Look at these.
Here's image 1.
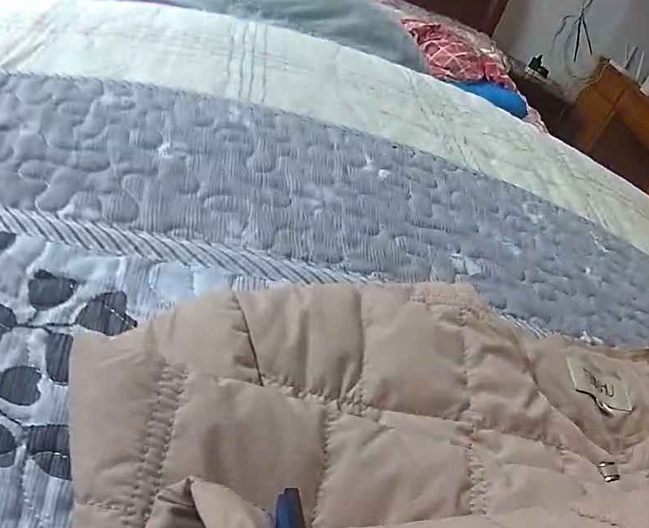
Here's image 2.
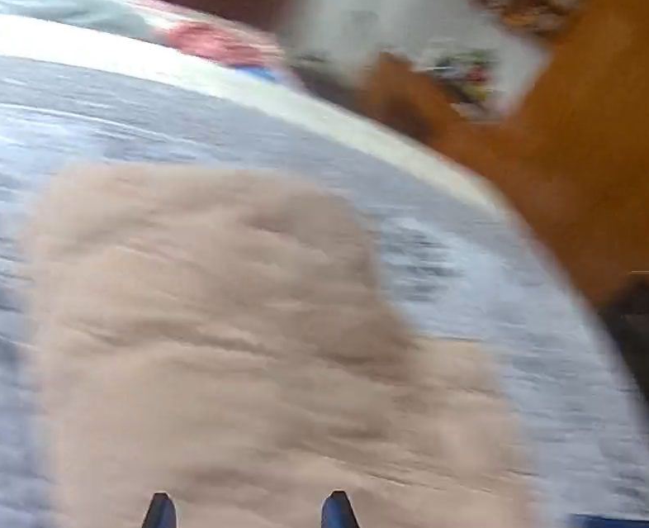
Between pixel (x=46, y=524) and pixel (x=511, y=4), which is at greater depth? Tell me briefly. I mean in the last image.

pixel (x=511, y=4)

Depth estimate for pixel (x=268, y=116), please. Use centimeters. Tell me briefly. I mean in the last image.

Around 68.8cm.

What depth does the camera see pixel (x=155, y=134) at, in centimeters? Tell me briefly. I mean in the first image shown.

Looks like 27.8cm.

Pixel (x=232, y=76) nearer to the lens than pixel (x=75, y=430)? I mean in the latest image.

No.

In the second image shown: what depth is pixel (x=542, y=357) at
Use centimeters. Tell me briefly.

Its depth is about 62.1cm.

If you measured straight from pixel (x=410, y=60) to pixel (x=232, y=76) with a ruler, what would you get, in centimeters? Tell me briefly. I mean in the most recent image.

Estimated: 256.3cm.

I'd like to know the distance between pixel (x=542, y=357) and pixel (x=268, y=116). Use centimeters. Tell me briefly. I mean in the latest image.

Somewhere around 48.5cm.

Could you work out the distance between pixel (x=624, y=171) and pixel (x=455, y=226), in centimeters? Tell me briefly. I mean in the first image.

It comes to 249.8cm.

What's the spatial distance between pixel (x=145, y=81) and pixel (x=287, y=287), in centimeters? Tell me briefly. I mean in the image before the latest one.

Looks like 21.2cm.

